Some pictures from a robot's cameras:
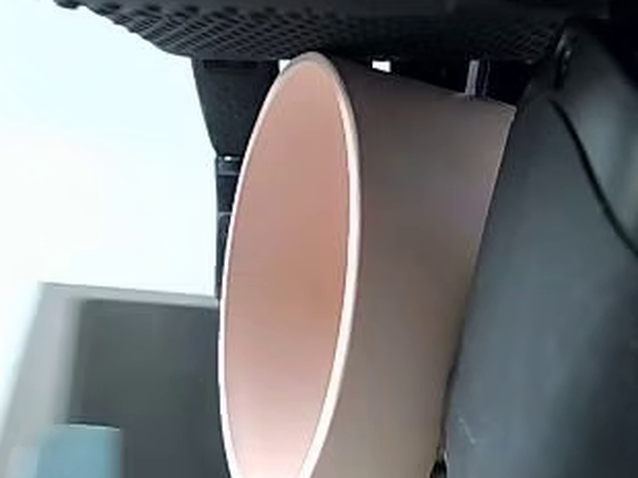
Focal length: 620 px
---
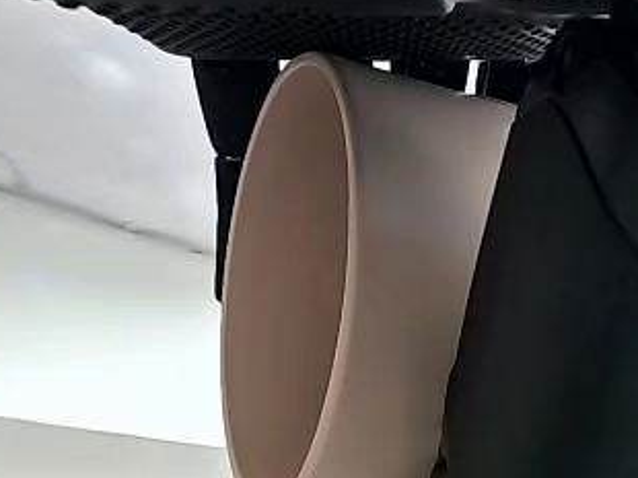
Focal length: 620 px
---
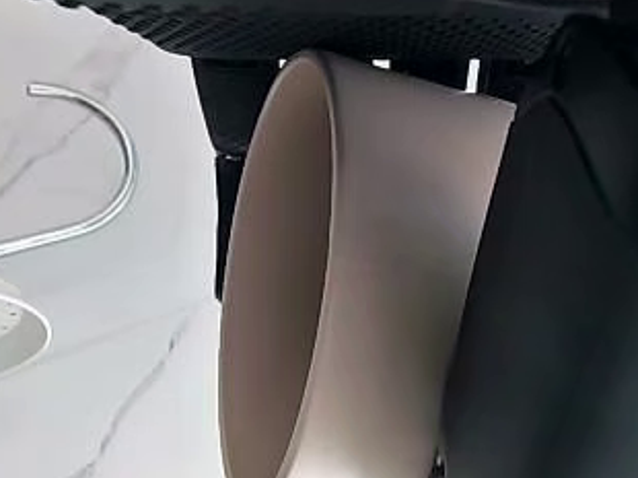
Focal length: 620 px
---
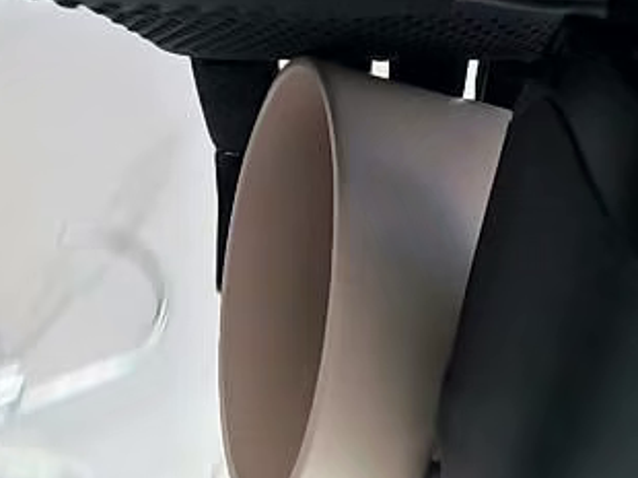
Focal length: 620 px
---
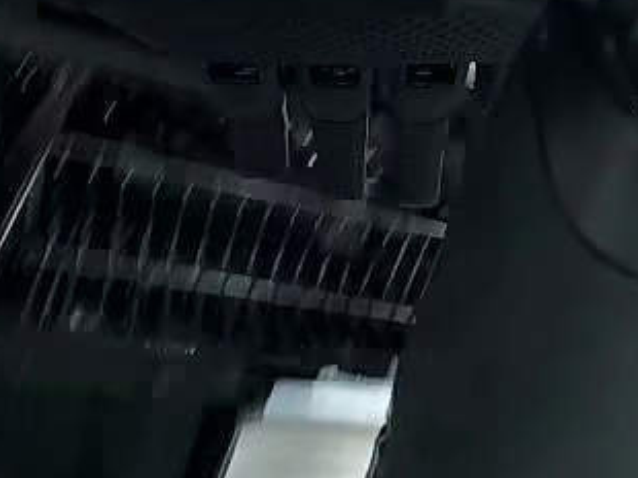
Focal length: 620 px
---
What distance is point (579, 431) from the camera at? I'd estimate 2.7 inches.
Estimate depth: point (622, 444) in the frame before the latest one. Looks like 2.7 inches.
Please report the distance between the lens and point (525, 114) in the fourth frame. Point (525, 114) in the fourth frame sits about 2.7 inches away.
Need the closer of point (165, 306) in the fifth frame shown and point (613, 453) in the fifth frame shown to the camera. Closer: point (613, 453) in the fifth frame shown
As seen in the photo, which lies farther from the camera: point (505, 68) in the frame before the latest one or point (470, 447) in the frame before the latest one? Point (505, 68) in the frame before the latest one is the farther one.
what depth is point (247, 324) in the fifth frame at Close to 19.0 inches.
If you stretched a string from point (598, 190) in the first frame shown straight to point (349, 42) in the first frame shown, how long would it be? Just about 2.3 inches.
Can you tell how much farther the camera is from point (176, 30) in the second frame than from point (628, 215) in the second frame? Close to 1.9 inches.
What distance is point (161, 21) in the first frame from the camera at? Point (161, 21) in the first frame sits about 3.7 inches away.
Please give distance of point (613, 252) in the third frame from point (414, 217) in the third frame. Estimated: 1.5 inches.
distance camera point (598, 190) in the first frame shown 2.4 inches, roughly.
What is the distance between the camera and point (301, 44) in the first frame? It's about 4.4 inches away.
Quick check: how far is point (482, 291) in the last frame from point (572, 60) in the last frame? I get 1.1 inches.
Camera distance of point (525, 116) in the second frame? Roughly 2.8 inches.
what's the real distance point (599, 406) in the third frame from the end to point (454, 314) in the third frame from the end 1.3 inches or so.
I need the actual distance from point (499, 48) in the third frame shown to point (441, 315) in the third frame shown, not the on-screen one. My estimate is 2.0 inches.
